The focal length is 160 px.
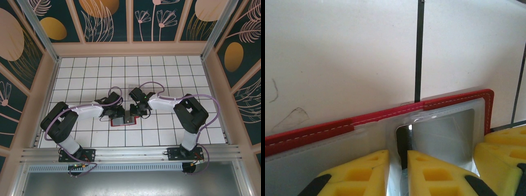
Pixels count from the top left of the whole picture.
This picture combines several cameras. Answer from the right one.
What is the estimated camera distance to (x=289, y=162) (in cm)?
7.3

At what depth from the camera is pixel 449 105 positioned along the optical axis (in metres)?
0.105

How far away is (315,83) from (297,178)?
0.046m

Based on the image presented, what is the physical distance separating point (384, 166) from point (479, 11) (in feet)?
0.353

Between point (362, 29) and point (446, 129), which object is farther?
point (446, 129)

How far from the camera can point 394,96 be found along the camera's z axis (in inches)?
3.53

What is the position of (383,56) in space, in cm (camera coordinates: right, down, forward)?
(-0.6, -2.2, 8.2)

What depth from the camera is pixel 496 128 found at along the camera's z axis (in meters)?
0.135

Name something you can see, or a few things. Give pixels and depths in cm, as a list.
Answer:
- dark credit card (403, 141): 9.4 cm

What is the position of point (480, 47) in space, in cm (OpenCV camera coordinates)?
(5.8, -3.5, 10.8)

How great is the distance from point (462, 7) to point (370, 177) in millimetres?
104

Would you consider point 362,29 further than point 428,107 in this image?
No

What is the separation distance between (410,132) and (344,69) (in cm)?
5.1

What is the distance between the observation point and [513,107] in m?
0.138

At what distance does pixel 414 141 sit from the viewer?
0.097 m

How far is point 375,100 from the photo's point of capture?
86 millimetres

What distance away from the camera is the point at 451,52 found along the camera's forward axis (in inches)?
3.90

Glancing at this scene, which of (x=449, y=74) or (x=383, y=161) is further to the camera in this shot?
(x=449, y=74)
